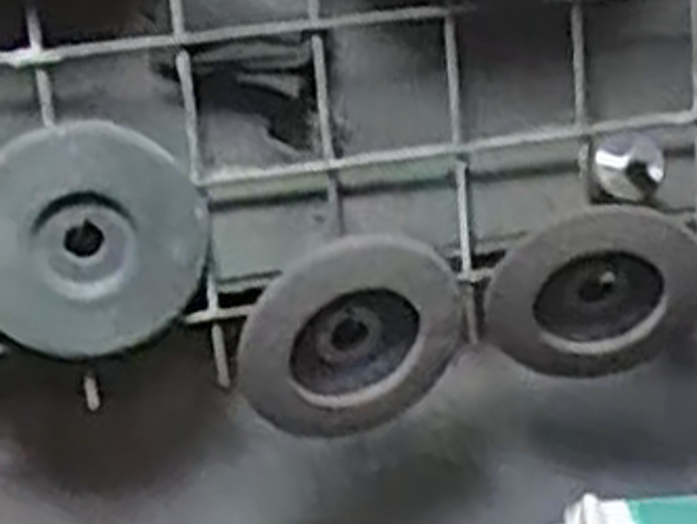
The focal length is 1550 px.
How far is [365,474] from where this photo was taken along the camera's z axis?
28.38 inches

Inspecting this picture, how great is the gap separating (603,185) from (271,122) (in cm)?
13.8

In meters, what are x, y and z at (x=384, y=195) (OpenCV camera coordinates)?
(0.015, -0.027, 0.636)

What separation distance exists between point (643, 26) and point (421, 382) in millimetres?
175

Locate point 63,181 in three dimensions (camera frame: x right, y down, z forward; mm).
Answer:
(-107, -30, 594)

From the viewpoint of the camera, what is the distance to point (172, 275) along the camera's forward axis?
0.612 metres

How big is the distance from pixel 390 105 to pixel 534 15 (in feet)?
0.224

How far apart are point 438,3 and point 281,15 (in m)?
0.062

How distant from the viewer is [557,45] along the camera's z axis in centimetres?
63.5

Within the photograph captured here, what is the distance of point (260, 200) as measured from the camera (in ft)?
2.054

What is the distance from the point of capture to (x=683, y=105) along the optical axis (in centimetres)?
65.8

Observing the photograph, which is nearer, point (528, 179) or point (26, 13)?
point (26, 13)

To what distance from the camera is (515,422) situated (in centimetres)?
71.6

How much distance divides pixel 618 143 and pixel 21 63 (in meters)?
0.240

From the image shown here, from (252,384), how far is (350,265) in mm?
64

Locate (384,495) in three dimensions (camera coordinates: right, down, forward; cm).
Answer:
(1.7, 11.0, 72.5)

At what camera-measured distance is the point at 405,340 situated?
637mm

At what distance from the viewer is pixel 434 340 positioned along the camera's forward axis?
64.7 cm

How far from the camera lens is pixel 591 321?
66.3cm

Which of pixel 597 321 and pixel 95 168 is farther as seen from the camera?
pixel 597 321
